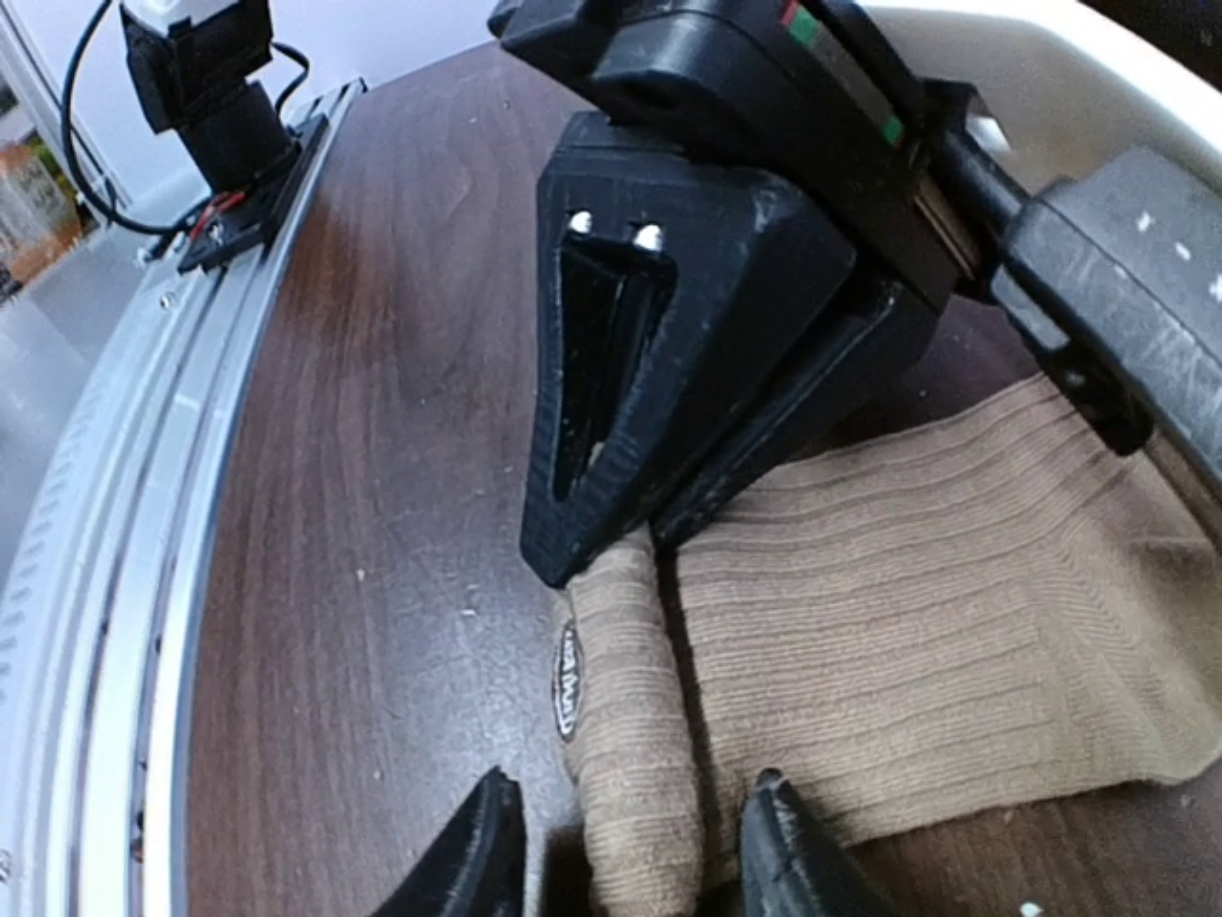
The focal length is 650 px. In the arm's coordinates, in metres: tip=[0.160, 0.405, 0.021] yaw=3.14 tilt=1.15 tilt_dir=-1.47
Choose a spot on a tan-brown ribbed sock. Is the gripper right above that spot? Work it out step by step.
Tan-brown ribbed sock: pixel (951, 619)
Where the gripper would land: (630, 801)
Error right in the image ≈ 0.059 m
Error up in the image ≈ 0.027 m
Image right, in the arm's axes = (cos(yaw), sin(yaw)) = (cos(3.14), sin(3.14)) = (-1.000, 0.002)
Image up, in the arm's axes = (-sin(yaw), cos(yaw)) = (-0.002, -1.000)
Move = error right × image right + error up × image up = 0.059 × (-1.000, 0.002) + 0.027 × (-0.002, -1.000) = (-0.059, -0.027) m
Target = tip + move = (0.160, 0.405) + (-0.059, -0.027) = (0.101, 0.378) m
Length of the move = √((-0.059)² + (-0.027)²) = 0.065 m
Lined up (within 0.02 m)? 0.065 ≥ 0.02, so no
